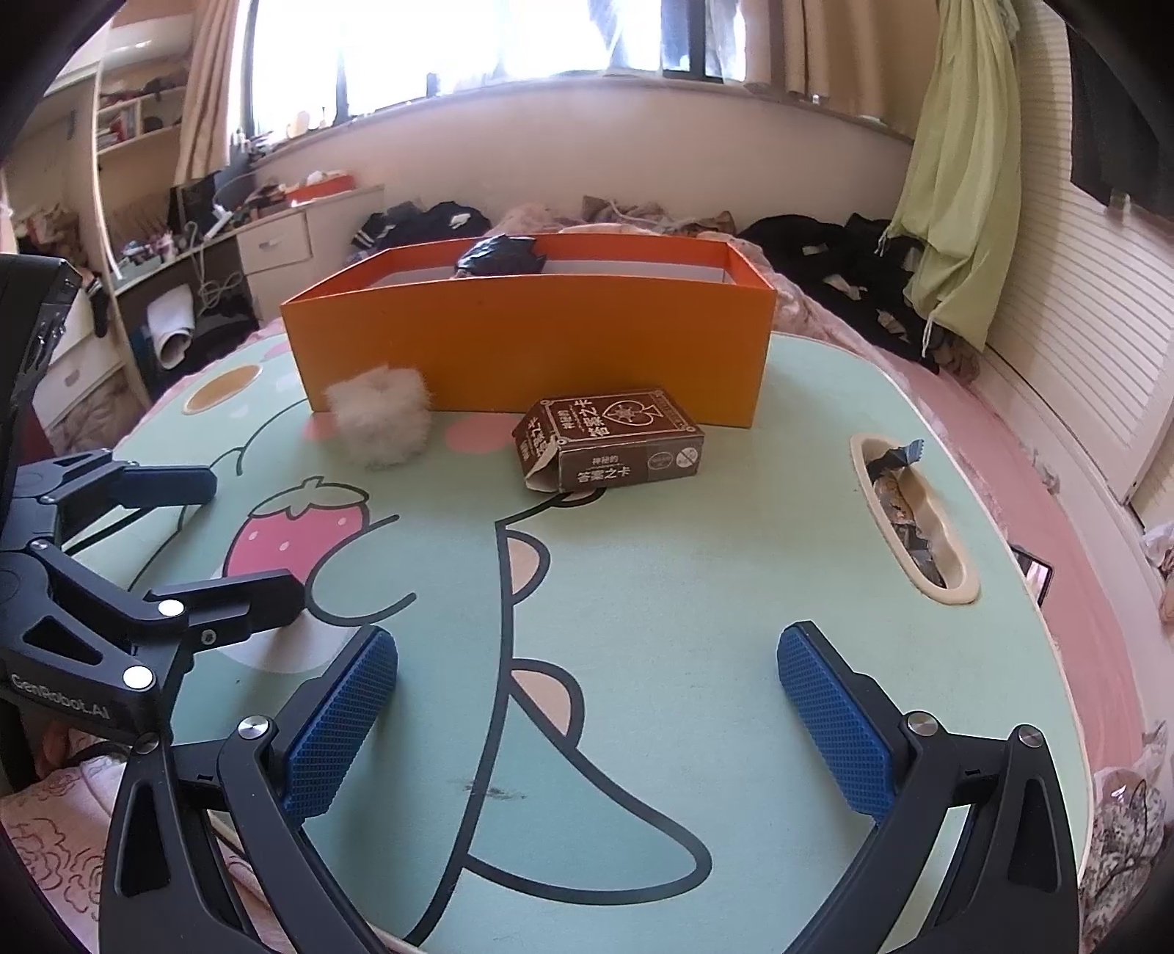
Quick one: depth of the orange box @ (621, 312)? (Unit: inches) Spell it out.

Seven inches

In the real world, how long is the brown card pack? (Unit: inches) Spell it out.

Three inches

Please tell me the depth of the brown card pack as seen from the camera. (Unit: inches) Spell it out.

Six inches

what is distance between the brown card pack @ (633, 435) and the orange box @ (621, 312)
(Unit: inches) Spell it out.

Two inches

Looking at this photo, what's the depth of the small plush toy? (Unit: inches) Spell it out.

Seven inches

